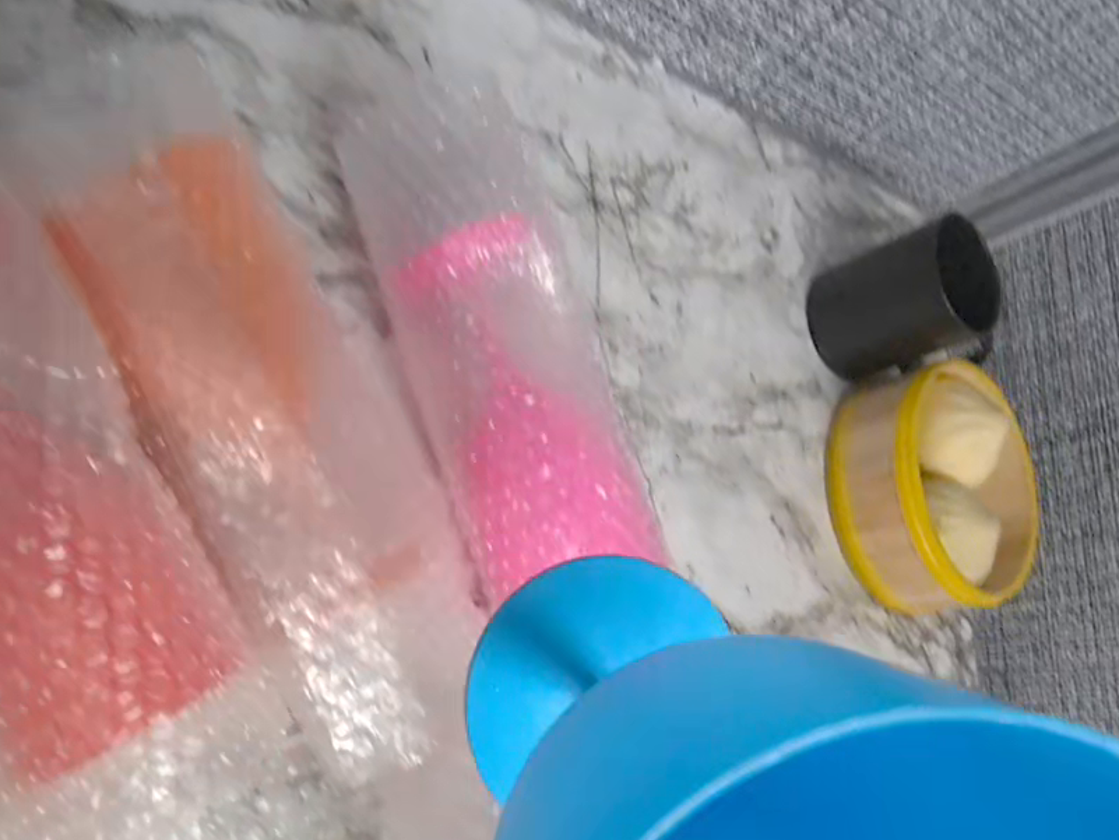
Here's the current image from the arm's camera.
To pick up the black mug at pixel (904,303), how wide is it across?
7.6 cm

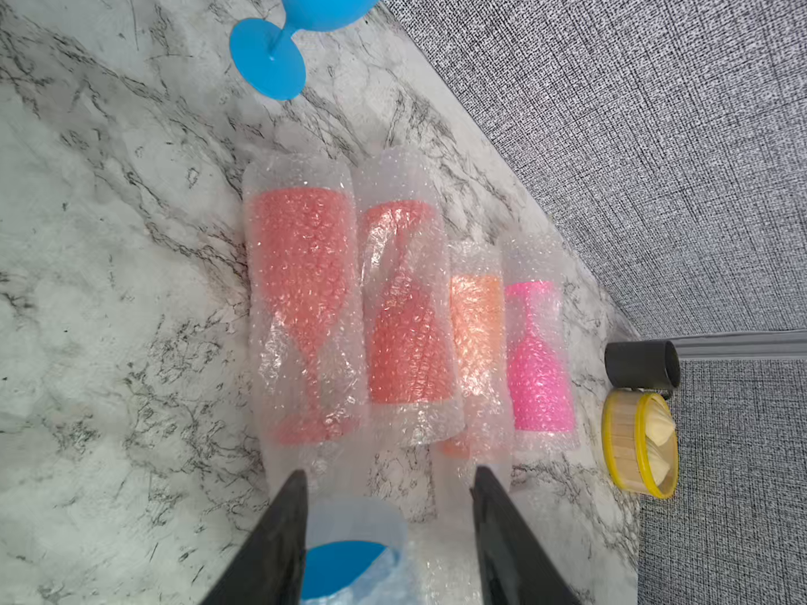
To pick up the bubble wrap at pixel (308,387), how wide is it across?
7.9 cm

